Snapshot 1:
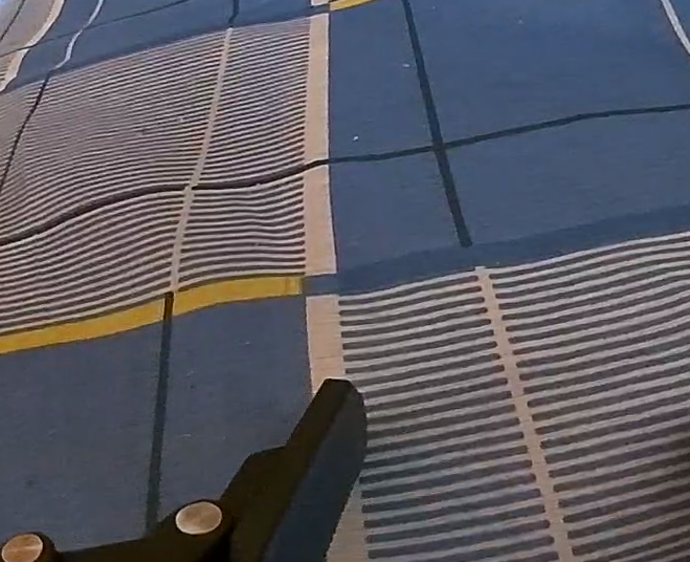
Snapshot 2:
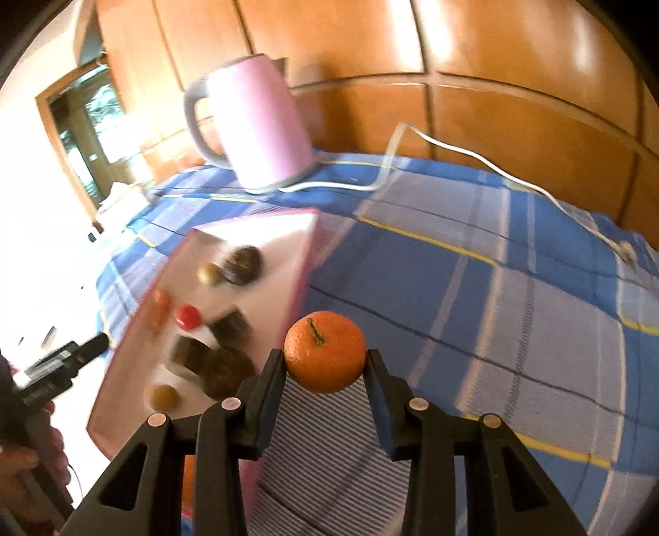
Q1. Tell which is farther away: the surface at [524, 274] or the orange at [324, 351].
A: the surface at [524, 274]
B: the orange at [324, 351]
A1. A: the surface at [524, 274]

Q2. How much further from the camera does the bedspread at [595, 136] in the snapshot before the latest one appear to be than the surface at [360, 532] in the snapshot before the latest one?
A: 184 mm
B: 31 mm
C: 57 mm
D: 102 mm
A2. C: 57 mm

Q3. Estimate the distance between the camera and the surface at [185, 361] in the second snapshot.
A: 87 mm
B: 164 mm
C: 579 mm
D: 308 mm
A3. B: 164 mm

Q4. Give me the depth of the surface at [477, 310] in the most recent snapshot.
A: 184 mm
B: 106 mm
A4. A: 184 mm

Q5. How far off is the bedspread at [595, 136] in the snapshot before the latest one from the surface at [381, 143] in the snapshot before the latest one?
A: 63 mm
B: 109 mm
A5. A: 63 mm

